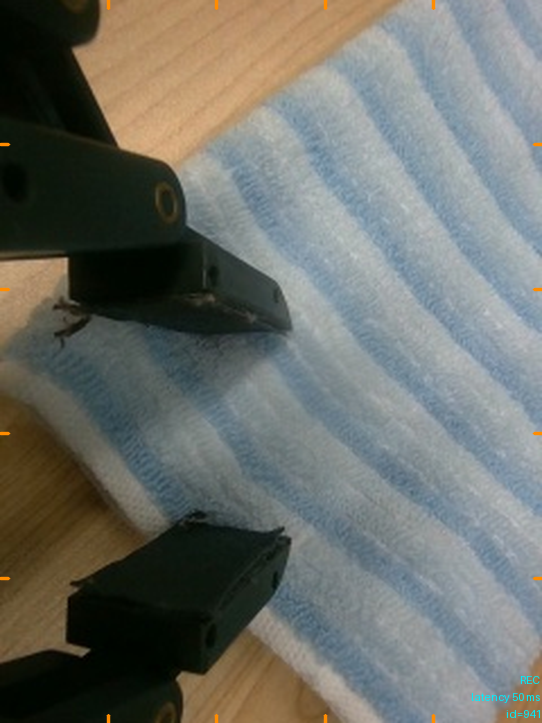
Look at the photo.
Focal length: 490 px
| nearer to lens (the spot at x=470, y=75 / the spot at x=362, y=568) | spot at x=362, y=568 |
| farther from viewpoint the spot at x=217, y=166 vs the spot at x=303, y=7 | spot at x=303, y=7 |
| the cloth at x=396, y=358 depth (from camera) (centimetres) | 11 |
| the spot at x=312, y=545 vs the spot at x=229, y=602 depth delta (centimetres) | 3 |
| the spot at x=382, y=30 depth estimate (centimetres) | 11 |
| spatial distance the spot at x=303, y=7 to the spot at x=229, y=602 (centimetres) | 15 |
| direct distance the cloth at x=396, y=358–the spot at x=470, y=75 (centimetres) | 7 |
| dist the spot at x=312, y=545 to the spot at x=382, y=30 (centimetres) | 11 |
